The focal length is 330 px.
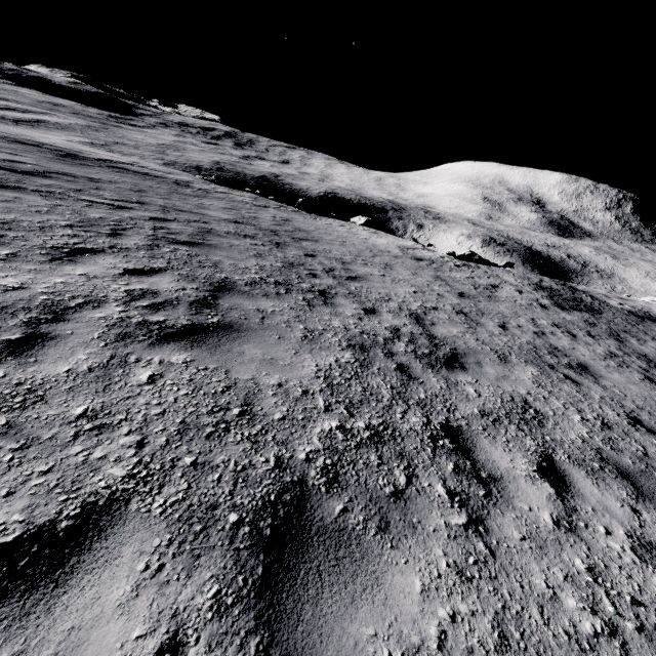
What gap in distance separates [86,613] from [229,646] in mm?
625

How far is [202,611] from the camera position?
1.52 meters

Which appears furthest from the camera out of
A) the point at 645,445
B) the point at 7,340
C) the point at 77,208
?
the point at 77,208

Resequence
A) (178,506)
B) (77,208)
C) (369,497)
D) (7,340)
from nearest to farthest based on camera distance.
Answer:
(178,506)
(369,497)
(7,340)
(77,208)

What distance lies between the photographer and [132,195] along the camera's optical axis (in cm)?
1038

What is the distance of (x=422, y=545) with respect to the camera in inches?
86.3

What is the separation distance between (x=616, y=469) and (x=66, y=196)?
11.3 meters

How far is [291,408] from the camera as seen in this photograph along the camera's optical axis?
3070 millimetres

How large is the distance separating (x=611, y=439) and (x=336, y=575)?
15.3 ft

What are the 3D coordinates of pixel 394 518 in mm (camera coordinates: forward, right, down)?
(2328, 469, 1350)

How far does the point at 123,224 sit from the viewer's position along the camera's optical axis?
22.8 ft

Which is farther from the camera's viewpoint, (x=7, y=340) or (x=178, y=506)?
(x=7, y=340)

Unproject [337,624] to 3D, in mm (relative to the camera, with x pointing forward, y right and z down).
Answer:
(1644, 49, 1487)

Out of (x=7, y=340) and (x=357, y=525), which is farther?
(x=7, y=340)

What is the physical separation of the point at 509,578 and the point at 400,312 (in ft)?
18.1

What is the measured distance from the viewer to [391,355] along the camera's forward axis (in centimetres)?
500

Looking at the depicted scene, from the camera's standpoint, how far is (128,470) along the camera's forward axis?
2.03 m

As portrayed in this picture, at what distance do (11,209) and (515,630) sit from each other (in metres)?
8.67

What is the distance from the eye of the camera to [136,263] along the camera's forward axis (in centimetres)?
515

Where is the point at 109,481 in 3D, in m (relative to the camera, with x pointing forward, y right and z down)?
(1.94, -1.29, 0.91)

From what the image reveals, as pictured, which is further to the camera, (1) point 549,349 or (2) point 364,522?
(1) point 549,349

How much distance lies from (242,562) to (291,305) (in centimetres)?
413

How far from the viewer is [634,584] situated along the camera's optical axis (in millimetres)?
2406
